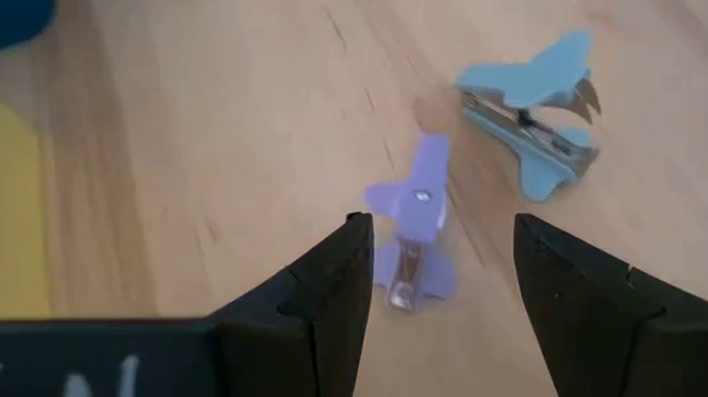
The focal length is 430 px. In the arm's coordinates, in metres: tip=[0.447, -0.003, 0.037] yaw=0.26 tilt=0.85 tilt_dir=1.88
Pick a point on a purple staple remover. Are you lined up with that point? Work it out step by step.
Purple staple remover: pixel (414, 271)
Going straight down, the gripper lands at: (445, 275)
Offset right in the picture ≈ -0.010 m
Offset up in the picture ≈ 0.001 m
Picture right, in the arm's axes = (cos(yaw), sin(yaw)) = (cos(0.26), sin(0.26)) = (0.966, 0.257)
Picture up, in the arm's axes = (-sin(yaw), cos(yaw)) = (-0.257, 0.966)
Move = offset right × picture right + offset up × picture up = -0.010 × (0.966, 0.257) + 0.001 × (-0.257, 0.966) = (-0.010, -0.002) m
New position = tip + move = (0.447, -0.003) + (-0.010, -0.002) = (0.437, -0.005) m
Distance to move = √((-0.010)² + (-0.002)²) = 0.010 m
Lined up (within 0.02 m)? 0.010 < 0.02, so yes
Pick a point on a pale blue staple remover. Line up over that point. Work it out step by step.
Pale blue staple remover: pixel (503, 88)
Going straight down, the gripper lands at: (445, 275)
Offset right in the picture ≈ 0.021 m
Offset up in the picture ≈ 0.051 m
Picture right, in the arm's axes = (cos(yaw), sin(yaw)) = (cos(0.26), sin(0.26)) = (0.966, 0.257)
Picture up, in the arm's axes = (-sin(yaw), cos(yaw)) = (-0.257, 0.966)
Move = offset right × picture right + offset up × picture up = 0.021 × (0.966, 0.257) + 0.051 × (-0.257, 0.966) = (0.007, 0.055) m
New position = tip + move = (0.447, -0.003) + (0.007, 0.055) = (0.454, 0.052) m
Distance to move = √(0.007² + 0.055²) = 0.055 m
Lined up before moving (within 0.02 m)? 0.055 ≥ 0.02, so no
